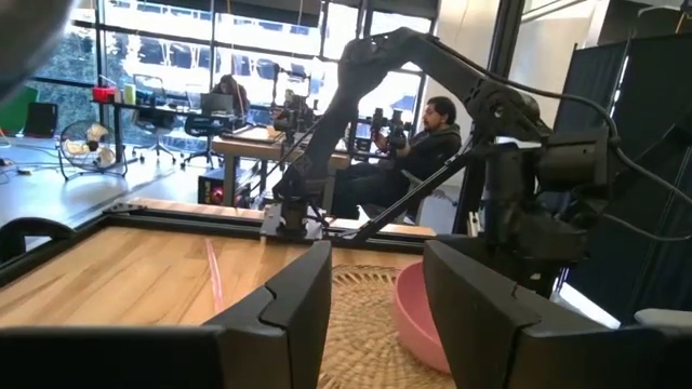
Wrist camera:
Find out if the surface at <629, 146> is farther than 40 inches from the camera Yes
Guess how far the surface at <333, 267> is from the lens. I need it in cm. 64.4 centimeters
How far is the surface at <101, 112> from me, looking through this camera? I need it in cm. 397.2 centimeters
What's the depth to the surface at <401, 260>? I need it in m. 0.717 meters
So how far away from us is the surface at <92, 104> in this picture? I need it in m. 4.016 meters
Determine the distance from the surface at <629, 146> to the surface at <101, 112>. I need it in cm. 493.5 centimeters
